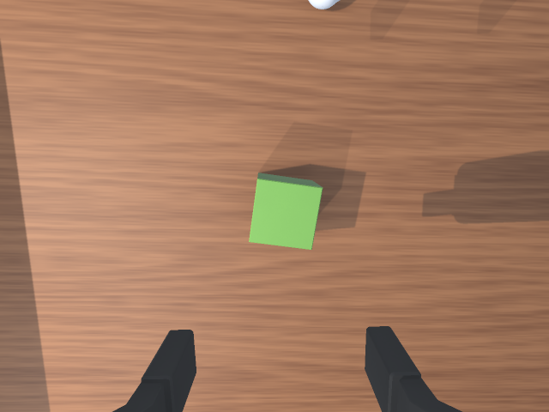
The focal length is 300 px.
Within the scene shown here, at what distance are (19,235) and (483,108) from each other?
0.355 metres

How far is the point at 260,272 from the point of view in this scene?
23.5 cm

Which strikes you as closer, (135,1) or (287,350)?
(135,1)

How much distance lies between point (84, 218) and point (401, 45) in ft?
0.849

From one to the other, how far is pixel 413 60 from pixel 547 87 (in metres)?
0.102

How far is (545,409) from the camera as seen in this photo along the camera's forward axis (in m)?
0.273

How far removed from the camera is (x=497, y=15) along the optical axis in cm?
20.5

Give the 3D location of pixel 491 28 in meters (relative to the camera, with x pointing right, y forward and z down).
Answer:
(0.151, 0.207, -0.123)

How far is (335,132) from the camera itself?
216 mm

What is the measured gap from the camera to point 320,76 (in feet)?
0.683

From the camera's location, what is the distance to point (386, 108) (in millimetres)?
214

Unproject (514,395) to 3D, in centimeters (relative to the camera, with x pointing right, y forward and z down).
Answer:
(21.7, 26.9, 17.1)

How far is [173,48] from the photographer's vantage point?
0.658ft

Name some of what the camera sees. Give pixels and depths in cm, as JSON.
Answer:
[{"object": "block", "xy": [285, 211], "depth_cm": 18.4}]

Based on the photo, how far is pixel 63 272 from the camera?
0.228 m

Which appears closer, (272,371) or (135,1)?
(135,1)

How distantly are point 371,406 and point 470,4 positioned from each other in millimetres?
325

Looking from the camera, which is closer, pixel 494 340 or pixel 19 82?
pixel 19 82
